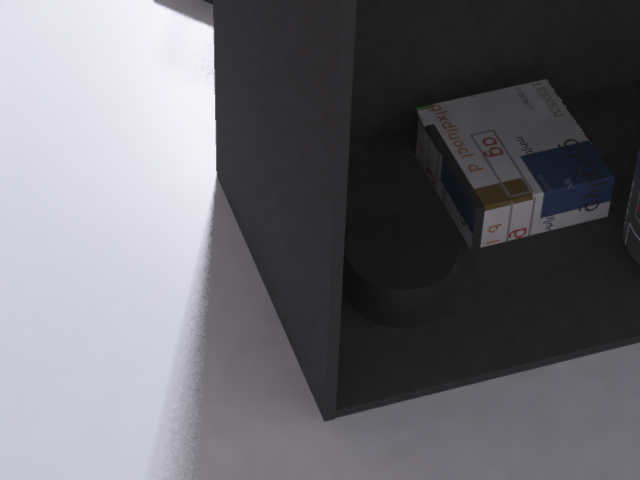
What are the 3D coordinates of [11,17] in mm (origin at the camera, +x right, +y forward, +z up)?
(-168, 985, 121)

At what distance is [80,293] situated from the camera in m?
0.840

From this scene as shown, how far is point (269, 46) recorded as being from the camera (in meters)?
0.740

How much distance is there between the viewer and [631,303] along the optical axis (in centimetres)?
83.8

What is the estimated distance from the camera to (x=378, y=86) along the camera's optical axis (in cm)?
89.4

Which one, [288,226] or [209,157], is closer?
[288,226]

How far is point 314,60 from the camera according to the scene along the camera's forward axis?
0.678 meters

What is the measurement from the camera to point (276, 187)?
2.563 ft

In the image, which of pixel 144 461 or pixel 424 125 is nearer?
pixel 144 461

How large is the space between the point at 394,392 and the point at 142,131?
0.215 metres

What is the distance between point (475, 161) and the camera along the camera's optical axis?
863 mm

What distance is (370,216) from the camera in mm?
837

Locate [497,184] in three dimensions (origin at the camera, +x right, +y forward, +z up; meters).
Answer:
(0.084, 0.852, 0.026)

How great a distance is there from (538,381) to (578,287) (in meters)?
0.059

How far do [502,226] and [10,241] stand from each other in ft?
0.771

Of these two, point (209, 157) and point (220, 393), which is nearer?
point (220, 393)

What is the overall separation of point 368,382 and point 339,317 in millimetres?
65
